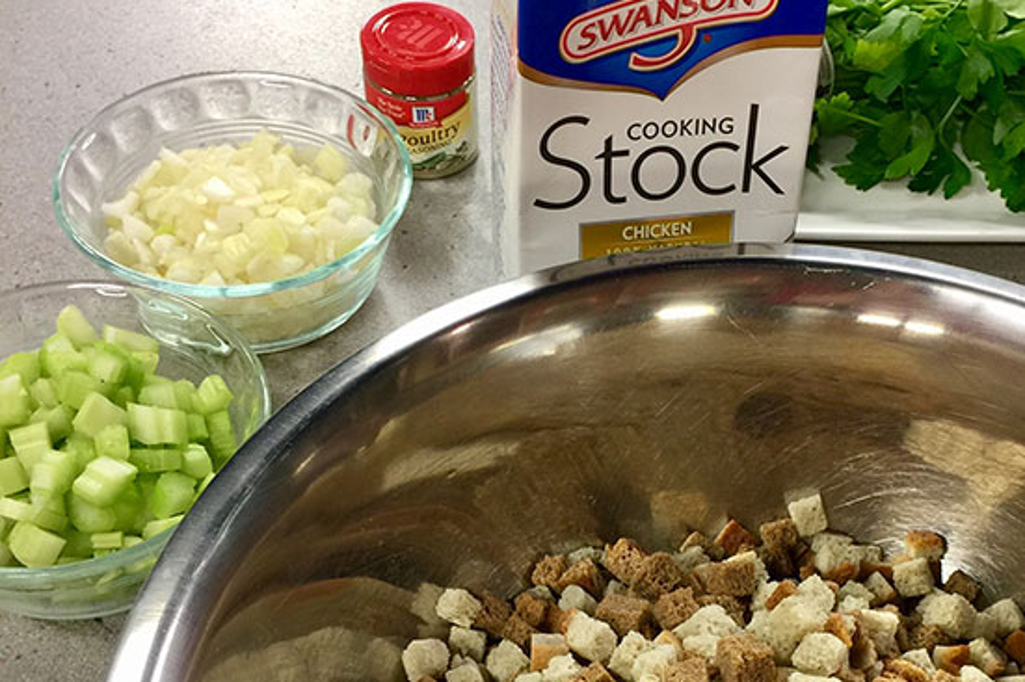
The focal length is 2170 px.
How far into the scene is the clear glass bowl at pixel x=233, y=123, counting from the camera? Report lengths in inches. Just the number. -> 31.7
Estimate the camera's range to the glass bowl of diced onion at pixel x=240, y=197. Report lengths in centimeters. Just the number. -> 75.2
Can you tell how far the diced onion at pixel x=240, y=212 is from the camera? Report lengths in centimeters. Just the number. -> 74.5
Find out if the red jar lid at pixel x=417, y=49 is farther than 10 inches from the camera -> Yes
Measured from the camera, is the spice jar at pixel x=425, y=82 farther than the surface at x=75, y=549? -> Yes
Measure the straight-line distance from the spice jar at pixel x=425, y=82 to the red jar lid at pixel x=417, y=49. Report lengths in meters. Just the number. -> 0.012
